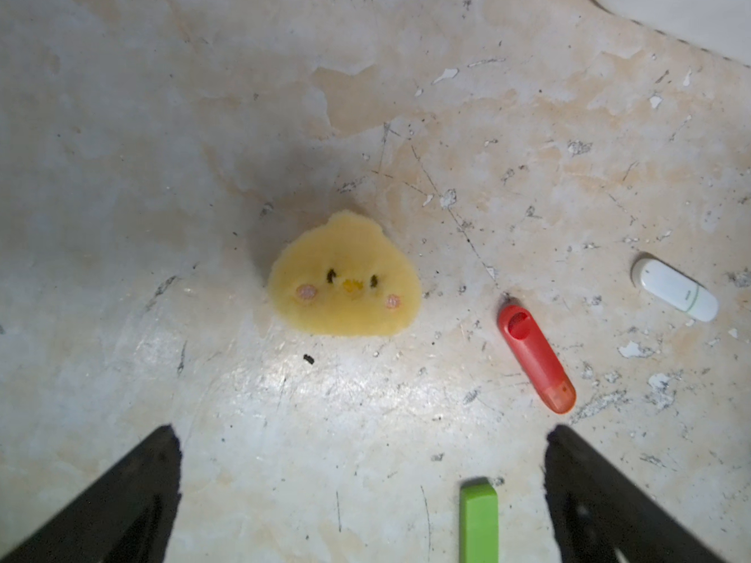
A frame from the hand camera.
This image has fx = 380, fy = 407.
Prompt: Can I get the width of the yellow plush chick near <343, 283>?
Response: 5.1 centimetres

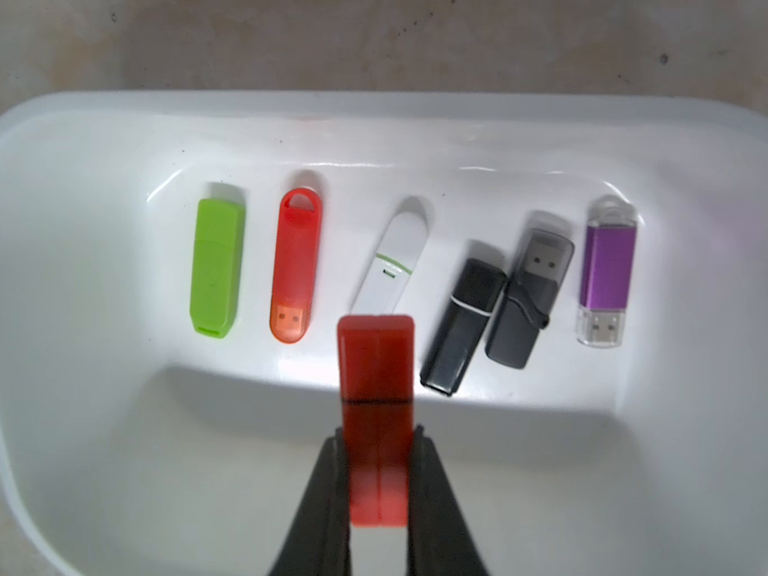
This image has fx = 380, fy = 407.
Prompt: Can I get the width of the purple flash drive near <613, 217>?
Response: 1.7 centimetres

